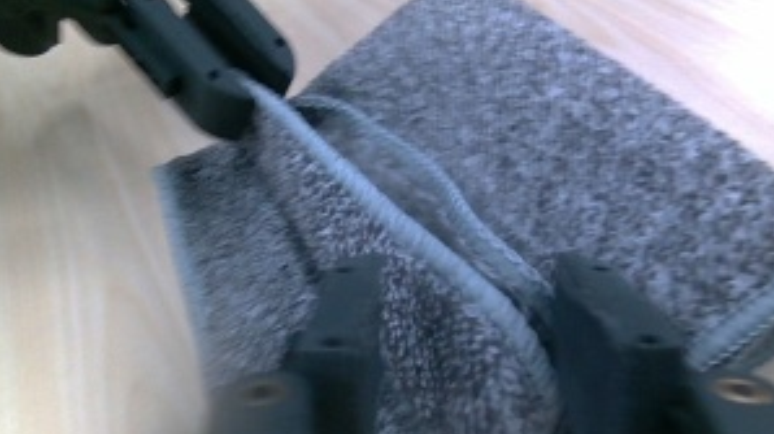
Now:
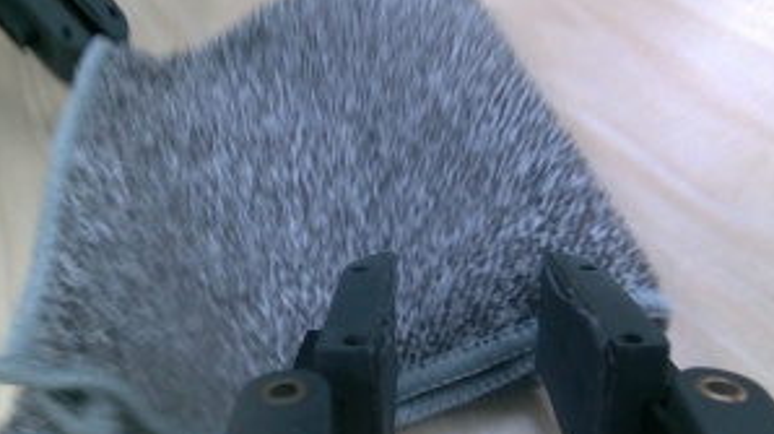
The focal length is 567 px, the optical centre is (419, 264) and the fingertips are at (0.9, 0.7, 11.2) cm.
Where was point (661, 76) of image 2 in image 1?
[700, 92]
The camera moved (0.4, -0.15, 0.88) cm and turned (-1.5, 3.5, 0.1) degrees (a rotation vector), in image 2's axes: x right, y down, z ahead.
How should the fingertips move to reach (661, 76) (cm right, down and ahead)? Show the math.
Match in image 1: (700, 92)
Lens distortion: small
With the camera's turn undone = (700, 92) rotated by (1.5, -3.5, -0.1) degrees = (660, 80)
Parallax in y = 80 - 76 = 4 px, too small to triangulate
Depth by eye ≈ 17.4 cm
Right of the camera = (x - centre x) * depth / focal length = (661 - 419) * 17.4 / 567 = 7.4 cm
Down from the camera = (y - centre y) * depth / focal length = (76 - 264) * 17.4 / 567 = -5.8 cm
From the fingertips = (right, down, depth) - fingertips = (7.4, -5.8, 17.4) - (0.9, 0.7, 11.2) = (6.5, -6.5, 6.2) cm
If I closed now, would that point be between the fingertips? no
